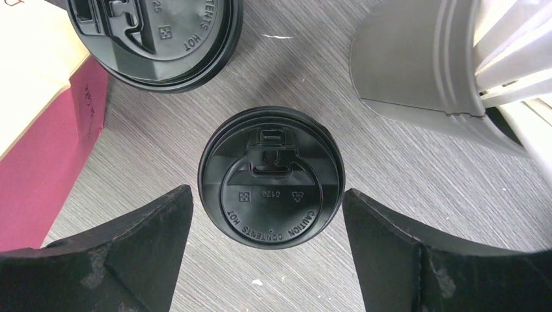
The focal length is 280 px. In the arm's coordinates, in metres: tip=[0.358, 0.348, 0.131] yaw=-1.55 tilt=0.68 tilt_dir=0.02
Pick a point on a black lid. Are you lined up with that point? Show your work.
Black lid: at (271, 175)
Where the gripper would land, going straight down: (267, 187)
Gap right in the image ≈ 0.002 m
Gap up in the image ≈ 0.007 m
Image right, in the arm's axes = (cos(yaw), sin(yaw)) = (cos(-1.55), sin(-1.55)) = (0.021, -1.000)
Image up, in the arm's axes = (-sin(yaw), cos(yaw)) = (1.000, 0.021)
Move = gap right × image right + gap up × image up = 0.002 × (0.021, -1.000) + 0.007 × (1.000, 0.021) = (0.007, -0.002) m
Target = tip + move = (0.358, 0.348) + (0.007, -0.002) = (0.365, 0.346) m
Distance to move = √(0.007² + (-0.002)²) = 0.007 m
Lined up (within 0.02 m)? 0.007 < 0.02, so yes
